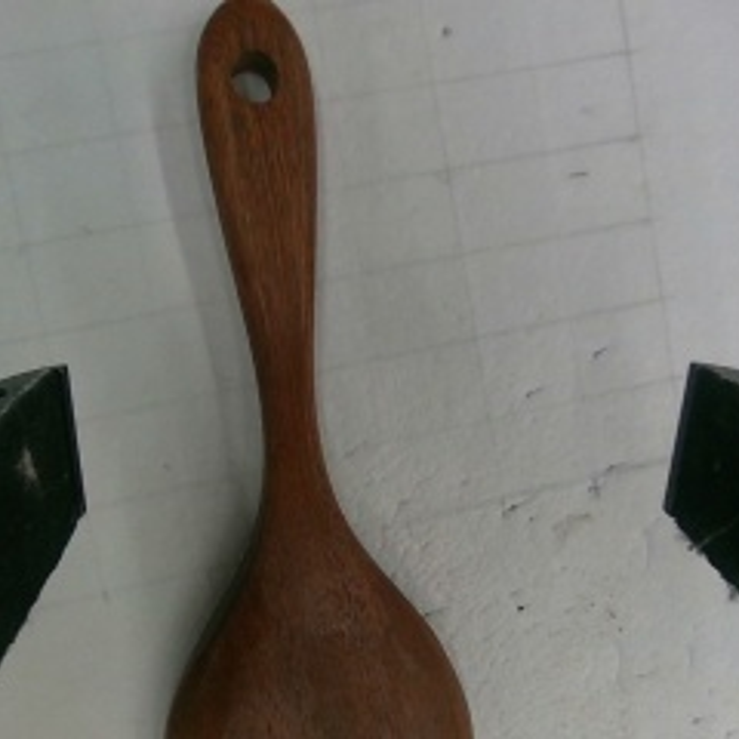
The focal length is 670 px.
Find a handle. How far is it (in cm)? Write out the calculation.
Pixel: (254, 75)
Edges: (224, 235), (316, 226)
Apparent size = √((316 − 224)² + (235 − 226)²) = 92 px
Physical size ≈ 1.9 cm
Distance from the camera = focal length × physical size / apparent size = 670 × 1.9 / 92 = 13.8 cm
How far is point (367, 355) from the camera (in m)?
0.155
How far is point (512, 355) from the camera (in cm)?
15.9
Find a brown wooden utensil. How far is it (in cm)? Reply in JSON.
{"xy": [318, 663], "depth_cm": 14.6}
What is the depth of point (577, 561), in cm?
16.6
